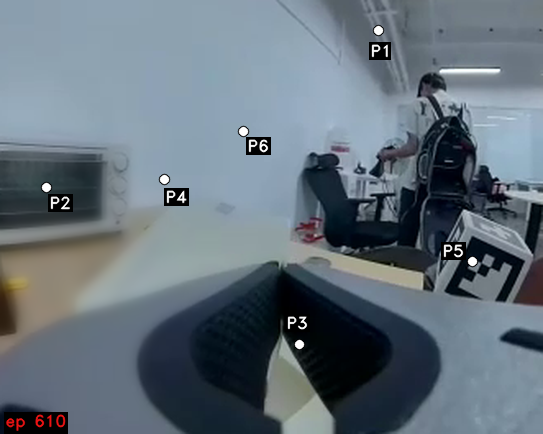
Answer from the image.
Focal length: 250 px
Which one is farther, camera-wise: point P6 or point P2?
point P6

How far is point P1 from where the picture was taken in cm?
233.5 centimetres

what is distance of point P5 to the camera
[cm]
17.5 centimetres

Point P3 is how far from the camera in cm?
11.0 centimetres

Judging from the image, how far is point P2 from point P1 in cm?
346.7 centimetres

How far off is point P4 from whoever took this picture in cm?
103.4 centimetres

